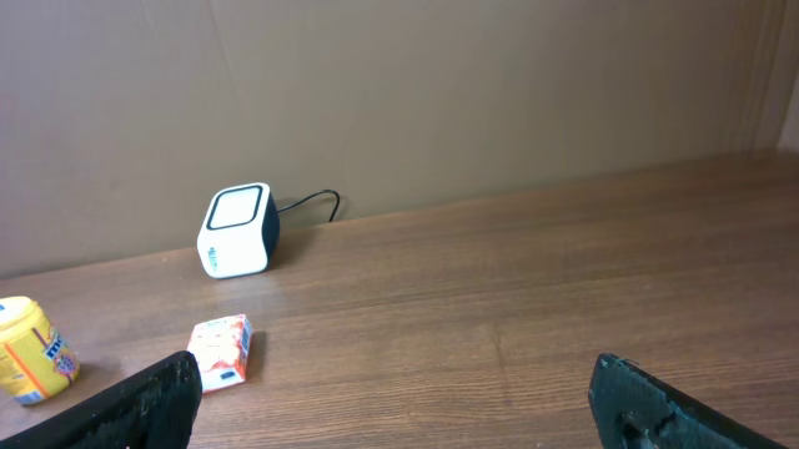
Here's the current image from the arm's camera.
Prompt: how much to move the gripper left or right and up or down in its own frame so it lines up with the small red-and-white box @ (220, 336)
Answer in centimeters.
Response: left 17cm; down 18cm

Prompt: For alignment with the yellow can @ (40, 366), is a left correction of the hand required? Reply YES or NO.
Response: YES

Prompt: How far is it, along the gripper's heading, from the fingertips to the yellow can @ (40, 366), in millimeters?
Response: ~214mm

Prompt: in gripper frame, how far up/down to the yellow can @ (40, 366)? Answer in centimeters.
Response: down 21cm

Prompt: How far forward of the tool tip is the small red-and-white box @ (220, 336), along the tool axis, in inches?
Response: ~9in

